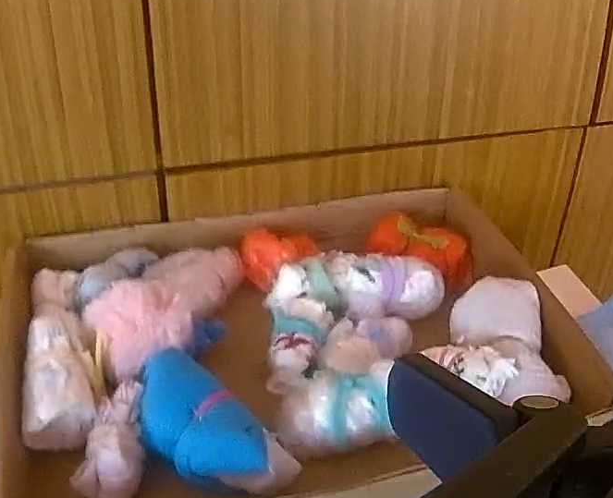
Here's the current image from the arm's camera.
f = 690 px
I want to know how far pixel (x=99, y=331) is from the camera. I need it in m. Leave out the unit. 0.391
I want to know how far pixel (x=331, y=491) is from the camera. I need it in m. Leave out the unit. 0.308
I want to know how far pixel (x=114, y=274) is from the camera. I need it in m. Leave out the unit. 0.442
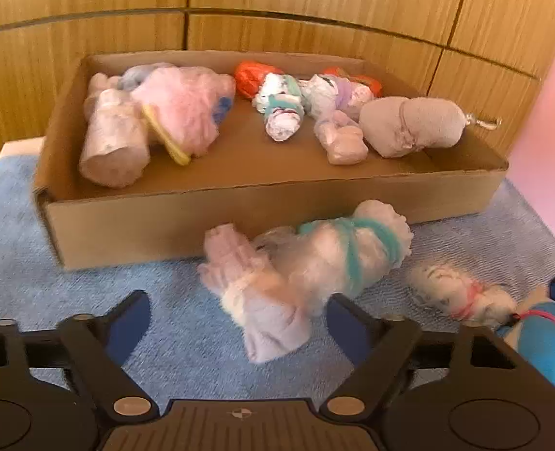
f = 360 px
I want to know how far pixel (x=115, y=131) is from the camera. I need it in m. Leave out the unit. 0.202
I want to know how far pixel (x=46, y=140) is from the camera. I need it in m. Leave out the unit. 0.164
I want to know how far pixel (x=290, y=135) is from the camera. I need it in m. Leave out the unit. 0.286
